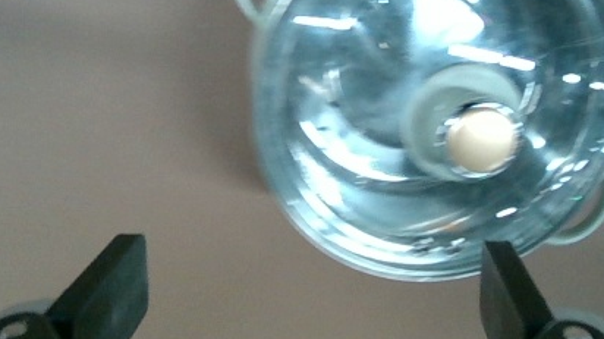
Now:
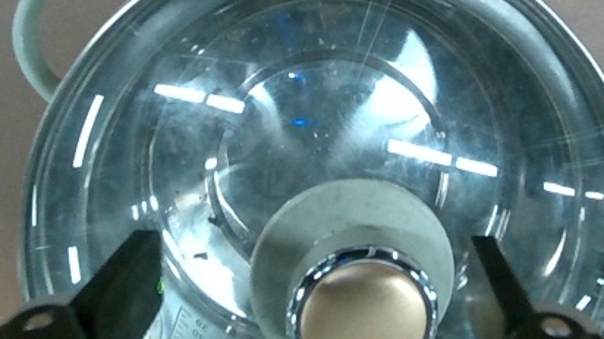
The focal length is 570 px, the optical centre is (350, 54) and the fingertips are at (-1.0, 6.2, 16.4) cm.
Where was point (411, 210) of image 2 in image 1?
[496, 81]
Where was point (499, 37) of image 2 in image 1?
out of view
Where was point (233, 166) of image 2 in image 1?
[345, 66]
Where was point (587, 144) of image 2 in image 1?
[598, 45]
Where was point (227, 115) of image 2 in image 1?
[345, 29]
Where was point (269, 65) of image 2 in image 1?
out of view
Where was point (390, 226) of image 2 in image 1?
[487, 90]
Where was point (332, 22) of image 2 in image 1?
out of view
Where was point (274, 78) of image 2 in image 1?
[372, 4]
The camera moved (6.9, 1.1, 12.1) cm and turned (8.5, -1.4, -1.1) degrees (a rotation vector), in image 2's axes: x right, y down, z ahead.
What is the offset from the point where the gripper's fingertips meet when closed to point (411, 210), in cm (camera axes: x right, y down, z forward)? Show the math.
Match in image 1: (496, 81)
Lens distortion: small
Corrected for the turn = (496, 81) rotated by (-8.5, 1.4, 1.1) degrees = (512, 170)
Shift in x = 512 - 411 = 101 px
Pixels from centre = 512 - 350 = 162 px
Depth = (focal length * move right - pixels from centre * move ahead) / shift = (570 * 6.9 - 162 * 12.1) / 101 = (3933 - 1960.2) / 101 = 1972.8 / 101 = 19.5 cm
Right of the camera = (x - centre x) * depth / focal length = (411 - 350) * 19.5 / 570 = 2.1 cm
Down from the camera = (y - centre y) * depth / focal length = (210 - 54) * 19.5 / 570 = 5.3 cm
From the fingertips = (right, down, depth) - fingertips = (2.1, 5.3, 19.5) - (-1.0, 6.2, 16.4) = (3.1, -0.9, 3.1) cm
Would the fingertips close on that exact spot? no
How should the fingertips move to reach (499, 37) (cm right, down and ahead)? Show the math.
Match in image 1: out of view, so can't triangulate
Depth by eye ≈ 23.7 cm
Right of the camera = (x - centre x) * depth / focal length = (499 - 350) * 23.7 / 570 = 6.2 cm
Down from the camera = (y - centre y) * depth / focal length = (37 - 54) * 23.7 / 570 = -0.7 cm
From the fingertips = (right, down, depth) - fingertips = (6.2, -0.7, 23.7) - (-1.0, 6.2, 16.4) = (7.2, -6.9, 7.3) cm
Would the fingertips close on that exact spot? no
